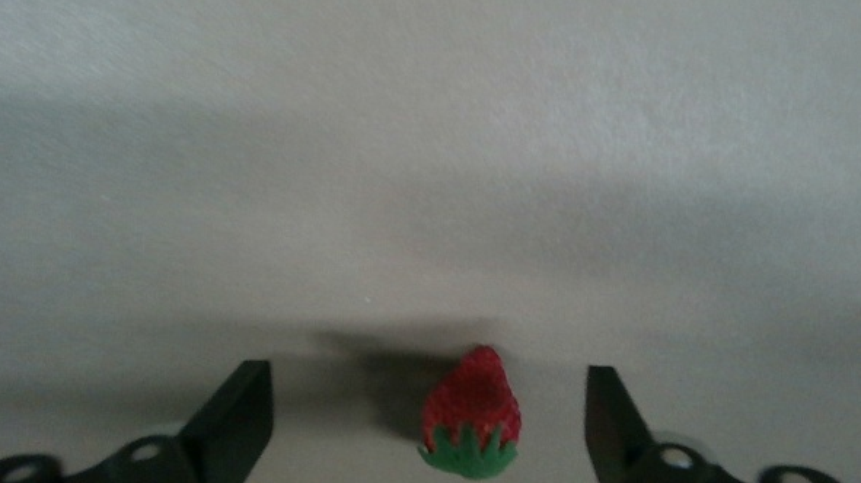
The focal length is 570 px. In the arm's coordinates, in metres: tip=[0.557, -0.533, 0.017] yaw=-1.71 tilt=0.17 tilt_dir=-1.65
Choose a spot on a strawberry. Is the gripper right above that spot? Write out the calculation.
Strawberry: at (471, 421)
Where the gripper would land: (428, 393)
Error right in the image ≈ 0.012 m
Error up in the image ≈ -0.004 m
Image right, in the arm's axes = (cos(yaw), sin(yaw)) = (cos(-1.71), sin(-1.71)) = (-0.139, -0.990)
Image up, in the arm's axes = (-sin(yaw), cos(yaw)) = (0.990, -0.139)
Move = error right × image right + error up × image up = 0.012 × (-0.139, -0.990) + (-0.004) × (0.990, -0.139) = (-0.006, -0.011) m
Goal = tip + move = (0.557, -0.533) + (-0.006, -0.011) = (0.551, -0.544) m
Length of the move = √((-0.006)² + (-0.011)²) = 0.013 m
Lined up (within 0.02 m)? 0.013 < 0.02, so yes
